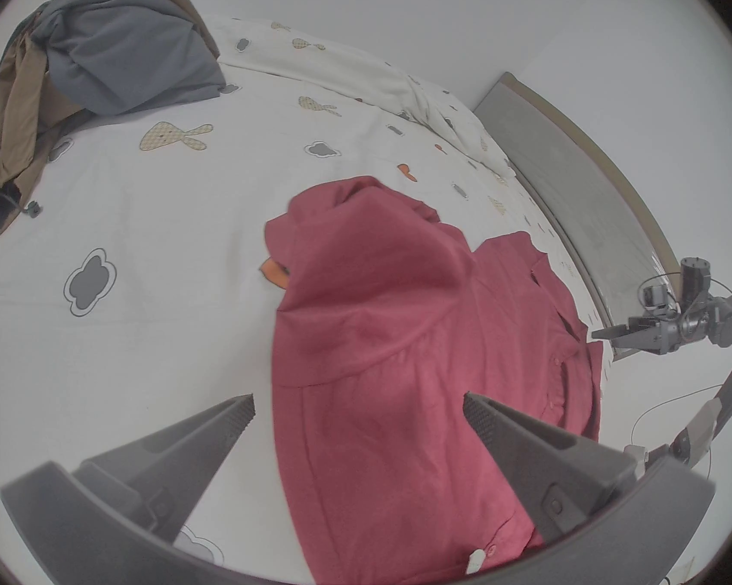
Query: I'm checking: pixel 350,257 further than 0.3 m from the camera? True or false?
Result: false
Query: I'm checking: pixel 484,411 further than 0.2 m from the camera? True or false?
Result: false
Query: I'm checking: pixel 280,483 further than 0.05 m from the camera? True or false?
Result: true
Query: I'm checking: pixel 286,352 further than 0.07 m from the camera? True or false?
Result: true
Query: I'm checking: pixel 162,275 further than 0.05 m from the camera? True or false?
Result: true
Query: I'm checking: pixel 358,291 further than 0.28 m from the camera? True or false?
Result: false
